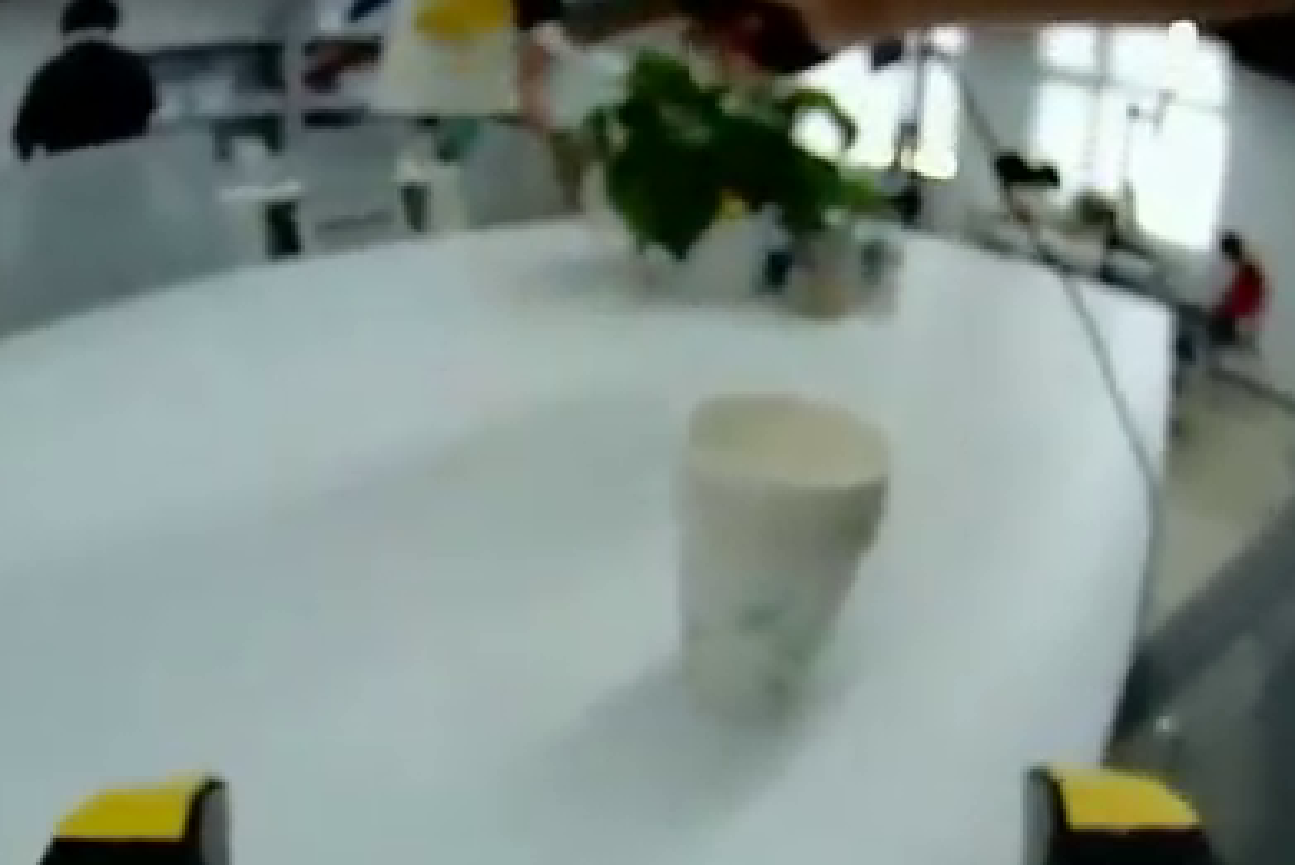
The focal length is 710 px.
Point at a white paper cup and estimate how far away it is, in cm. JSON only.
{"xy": [783, 472], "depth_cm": 20.7}
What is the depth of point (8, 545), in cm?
32.0
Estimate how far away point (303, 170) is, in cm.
257.0
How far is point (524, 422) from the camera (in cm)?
49.2
